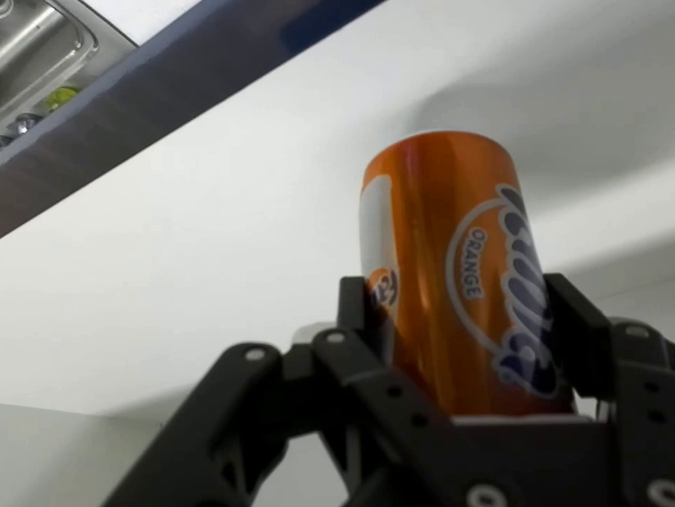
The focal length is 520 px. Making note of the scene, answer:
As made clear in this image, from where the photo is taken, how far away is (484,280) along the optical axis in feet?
0.441

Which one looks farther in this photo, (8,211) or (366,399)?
(8,211)

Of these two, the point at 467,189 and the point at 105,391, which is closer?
the point at 467,189

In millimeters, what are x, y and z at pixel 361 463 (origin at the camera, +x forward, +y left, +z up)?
(104, -5, -42)

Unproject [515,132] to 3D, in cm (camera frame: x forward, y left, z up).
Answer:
(22.2, -7.7, 5.3)

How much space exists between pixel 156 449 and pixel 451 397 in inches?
2.59

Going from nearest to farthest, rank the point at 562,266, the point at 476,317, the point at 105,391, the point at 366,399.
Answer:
the point at 366,399, the point at 476,317, the point at 562,266, the point at 105,391

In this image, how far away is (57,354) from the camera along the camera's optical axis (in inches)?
15.69

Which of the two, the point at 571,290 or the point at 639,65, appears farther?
the point at 639,65

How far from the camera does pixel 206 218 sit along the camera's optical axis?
0.836 ft

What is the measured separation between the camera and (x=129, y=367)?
0.439 m

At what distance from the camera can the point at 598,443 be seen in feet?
0.295

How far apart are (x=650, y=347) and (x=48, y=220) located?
0.243 meters

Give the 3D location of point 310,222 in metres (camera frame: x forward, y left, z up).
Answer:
(0.268, 0.014, 0.016)

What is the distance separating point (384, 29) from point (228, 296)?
212 mm

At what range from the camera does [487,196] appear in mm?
151

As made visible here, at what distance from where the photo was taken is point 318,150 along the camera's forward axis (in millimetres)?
220

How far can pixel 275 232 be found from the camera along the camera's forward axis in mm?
273

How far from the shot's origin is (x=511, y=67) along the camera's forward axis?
19.0 centimetres

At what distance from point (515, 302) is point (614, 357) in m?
0.028

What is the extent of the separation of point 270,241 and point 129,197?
0.075m

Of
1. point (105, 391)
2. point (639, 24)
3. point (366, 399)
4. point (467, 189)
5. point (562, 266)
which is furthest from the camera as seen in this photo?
point (105, 391)

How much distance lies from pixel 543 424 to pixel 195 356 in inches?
14.74
